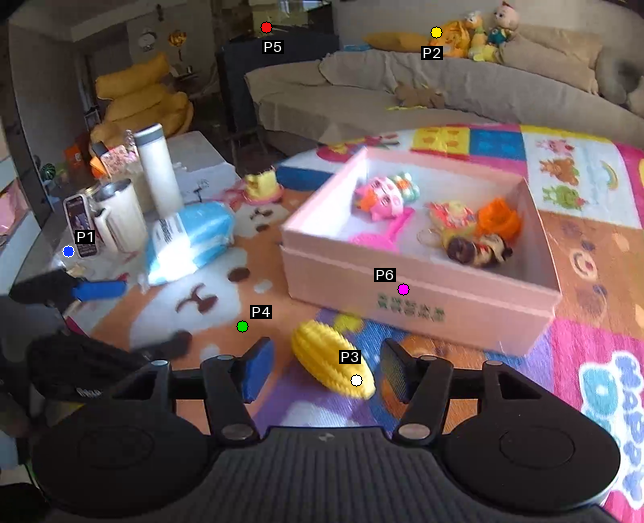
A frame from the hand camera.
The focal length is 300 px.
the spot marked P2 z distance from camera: 127.9cm
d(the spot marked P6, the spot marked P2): 191.2cm
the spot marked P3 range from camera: 16.8cm
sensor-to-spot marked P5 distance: 186.8cm
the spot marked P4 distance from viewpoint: 23.8cm
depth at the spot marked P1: 57.7cm
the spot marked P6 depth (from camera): 19.5cm
